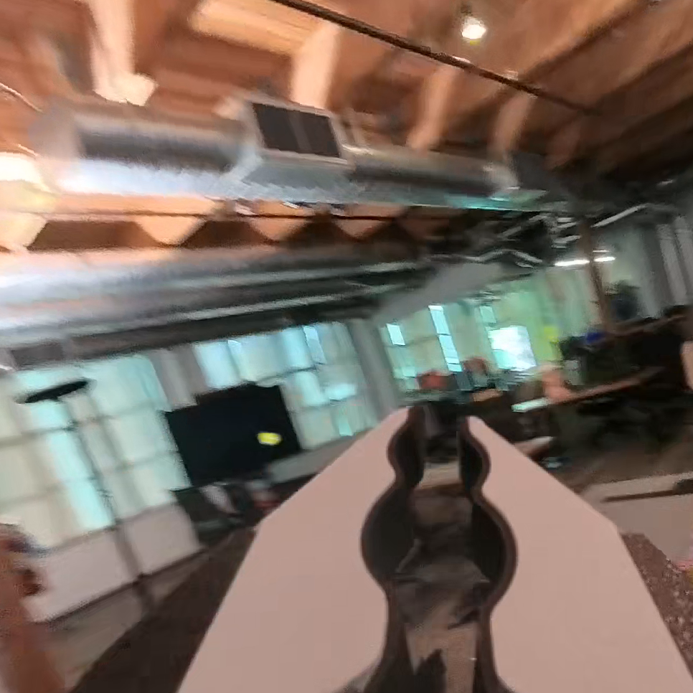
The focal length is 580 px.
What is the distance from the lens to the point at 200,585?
8.3 centimetres

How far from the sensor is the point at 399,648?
70mm

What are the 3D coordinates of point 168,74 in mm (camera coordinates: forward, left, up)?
(4098, 979, 1491)

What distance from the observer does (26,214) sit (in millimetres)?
4677

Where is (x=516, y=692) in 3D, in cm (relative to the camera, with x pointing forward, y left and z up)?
(5.9, -2.0, -4.1)

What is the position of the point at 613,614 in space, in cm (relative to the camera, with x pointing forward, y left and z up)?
(6.9, -3.7, -3.7)

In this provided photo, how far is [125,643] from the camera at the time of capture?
7.5cm

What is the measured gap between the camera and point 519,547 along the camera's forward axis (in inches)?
3.32

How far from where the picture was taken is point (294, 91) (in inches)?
172.40

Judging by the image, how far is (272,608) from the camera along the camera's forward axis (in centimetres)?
7.7

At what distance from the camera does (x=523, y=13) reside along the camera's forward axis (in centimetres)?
446.1

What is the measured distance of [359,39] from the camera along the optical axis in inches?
154.95
